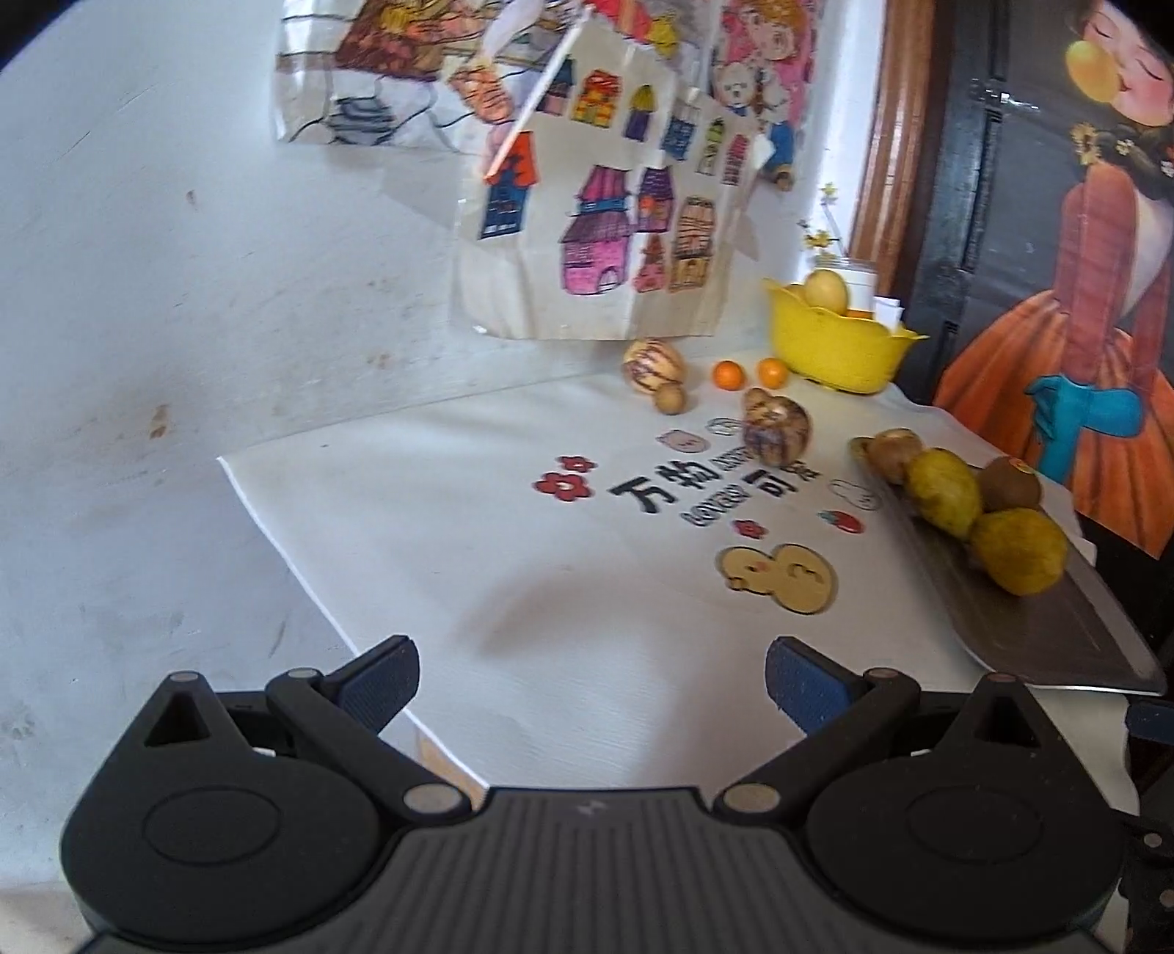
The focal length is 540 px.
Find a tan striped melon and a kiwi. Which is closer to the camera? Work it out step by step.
Tan striped melon: at (654, 362), depth: about 43.7 cm
Kiwi: at (1009, 485), depth: about 35.1 cm
Depths: 35.1 < 43.7
Answer: kiwi
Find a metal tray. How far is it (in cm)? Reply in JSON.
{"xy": [1033, 641], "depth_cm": 23.6}
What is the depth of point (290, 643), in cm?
35.7
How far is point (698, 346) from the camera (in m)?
0.602
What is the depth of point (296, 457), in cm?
27.3
